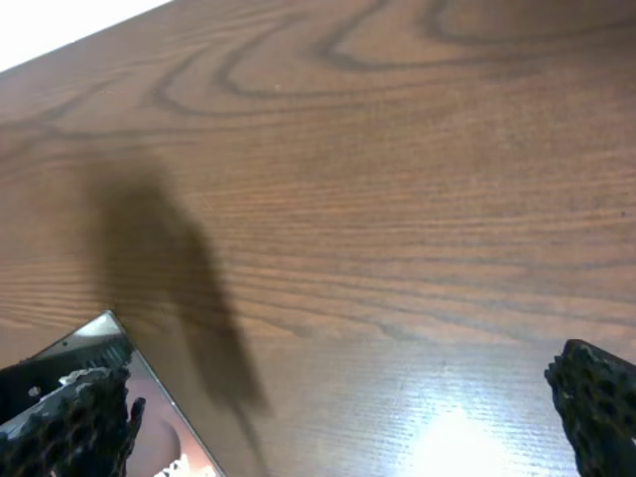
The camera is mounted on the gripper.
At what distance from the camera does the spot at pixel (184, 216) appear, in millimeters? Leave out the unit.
440
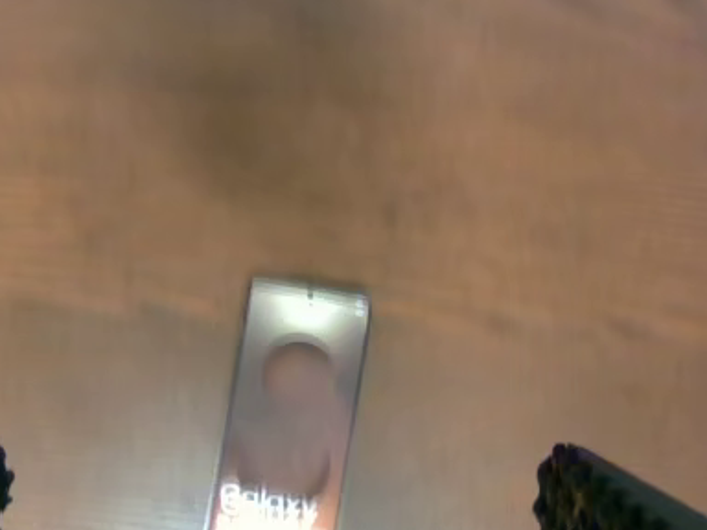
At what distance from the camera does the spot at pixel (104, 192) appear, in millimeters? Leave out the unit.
364
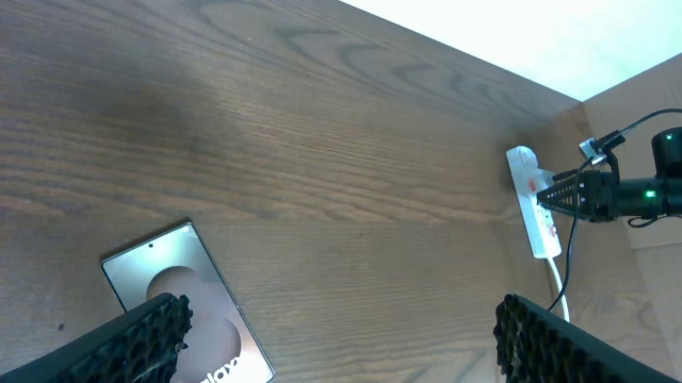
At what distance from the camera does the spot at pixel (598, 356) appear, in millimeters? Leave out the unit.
65
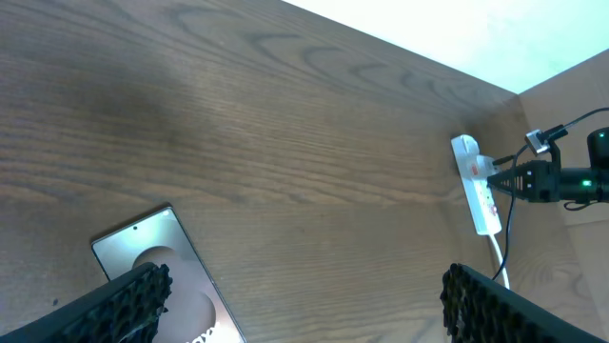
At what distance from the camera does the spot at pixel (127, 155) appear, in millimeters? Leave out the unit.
319
